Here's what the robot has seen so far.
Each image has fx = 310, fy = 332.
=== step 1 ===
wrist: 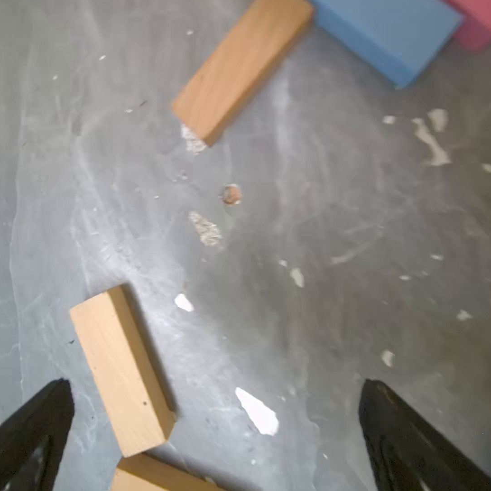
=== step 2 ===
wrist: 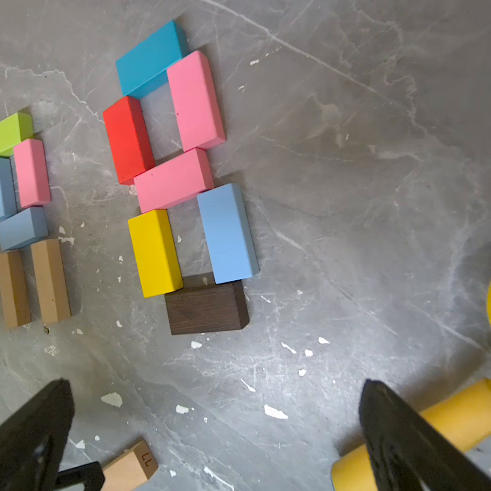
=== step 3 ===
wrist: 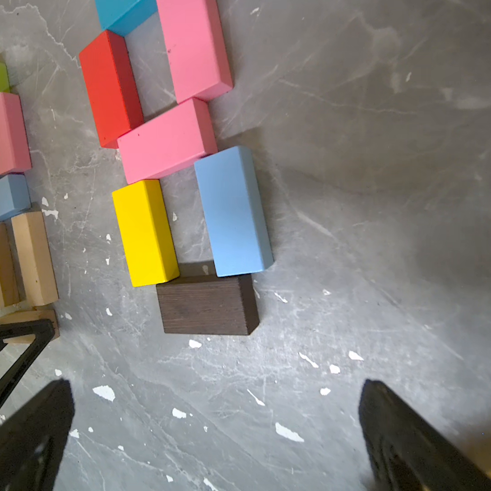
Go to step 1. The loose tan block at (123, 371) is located 0.07 metres from the end effector's fingertips.
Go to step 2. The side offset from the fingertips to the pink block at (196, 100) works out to 0.01 metres left.
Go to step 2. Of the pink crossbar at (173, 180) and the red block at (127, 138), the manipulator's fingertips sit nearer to the pink crossbar.
